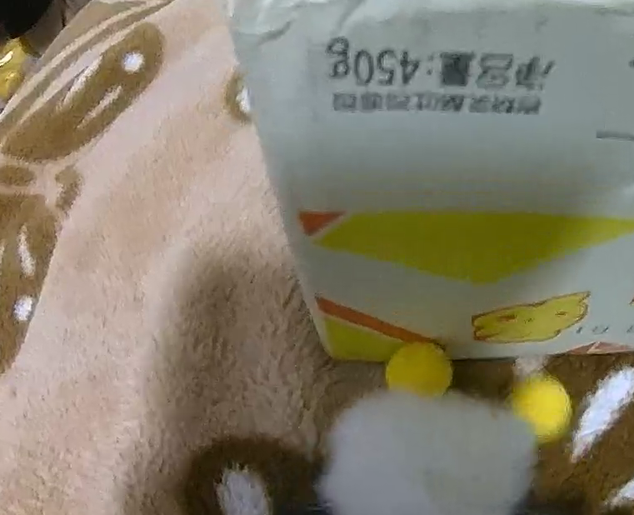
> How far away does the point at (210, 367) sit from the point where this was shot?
Roughly 147 mm from the viewpoint.
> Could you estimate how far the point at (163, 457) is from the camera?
The point at (163, 457) sits about 139 mm away.
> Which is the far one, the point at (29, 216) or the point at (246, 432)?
The point at (29, 216) is farther.
